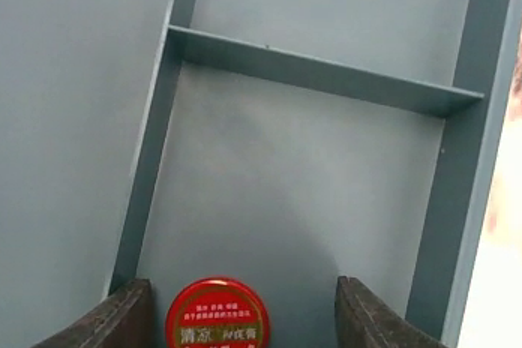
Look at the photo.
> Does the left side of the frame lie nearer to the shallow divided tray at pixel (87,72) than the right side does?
Yes.
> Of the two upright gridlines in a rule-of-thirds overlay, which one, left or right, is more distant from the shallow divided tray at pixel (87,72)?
Right.
